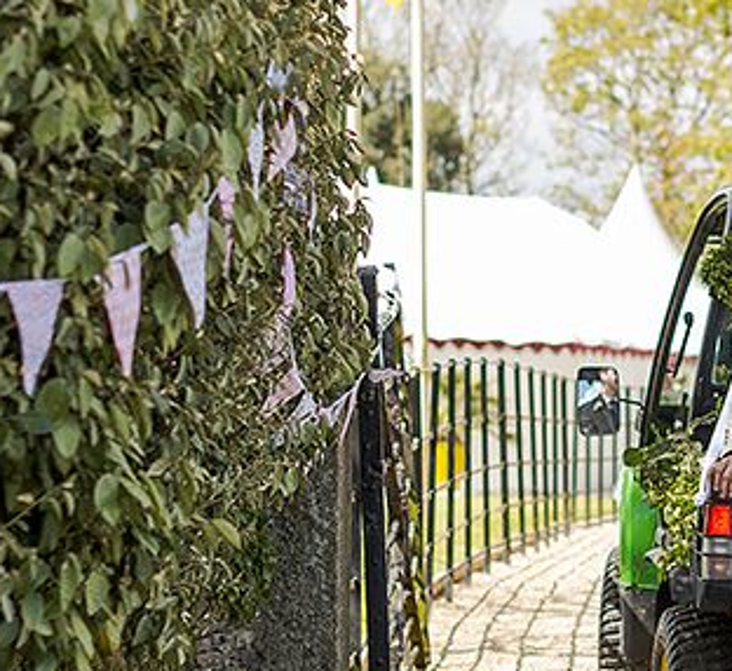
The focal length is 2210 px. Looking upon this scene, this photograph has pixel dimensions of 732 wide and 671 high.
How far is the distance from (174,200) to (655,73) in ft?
159

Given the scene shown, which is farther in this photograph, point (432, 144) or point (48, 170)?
point (432, 144)

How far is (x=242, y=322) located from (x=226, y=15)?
3.62 ft

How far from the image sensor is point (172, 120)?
13.7ft

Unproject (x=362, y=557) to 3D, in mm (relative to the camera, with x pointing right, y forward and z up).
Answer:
(-14, 8142, -814)

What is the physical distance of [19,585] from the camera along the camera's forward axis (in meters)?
3.90

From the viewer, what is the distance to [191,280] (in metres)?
4.31

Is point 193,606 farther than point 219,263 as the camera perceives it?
Yes

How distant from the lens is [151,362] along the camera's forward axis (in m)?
4.44

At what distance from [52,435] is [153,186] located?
543 millimetres

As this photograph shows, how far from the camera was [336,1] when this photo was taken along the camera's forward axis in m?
6.22

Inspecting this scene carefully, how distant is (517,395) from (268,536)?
12.4 m

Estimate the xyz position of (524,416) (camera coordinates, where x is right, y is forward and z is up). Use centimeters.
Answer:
(141, 1975, -72)

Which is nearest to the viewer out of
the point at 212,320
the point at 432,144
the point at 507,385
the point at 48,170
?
the point at 48,170

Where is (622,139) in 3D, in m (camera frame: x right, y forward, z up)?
(5.95, 51.44, 4.55)

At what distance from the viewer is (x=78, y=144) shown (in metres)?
3.96

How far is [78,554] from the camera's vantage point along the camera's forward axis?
161 inches

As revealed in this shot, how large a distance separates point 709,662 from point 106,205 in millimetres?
4397

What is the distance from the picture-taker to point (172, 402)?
14.8ft

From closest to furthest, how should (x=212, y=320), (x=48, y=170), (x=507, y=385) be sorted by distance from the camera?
(x=48, y=170)
(x=212, y=320)
(x=507, y=385)

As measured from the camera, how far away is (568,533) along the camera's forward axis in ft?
72.3

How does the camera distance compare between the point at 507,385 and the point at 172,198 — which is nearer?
the point at 172,198

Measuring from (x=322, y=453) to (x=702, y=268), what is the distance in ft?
6.98
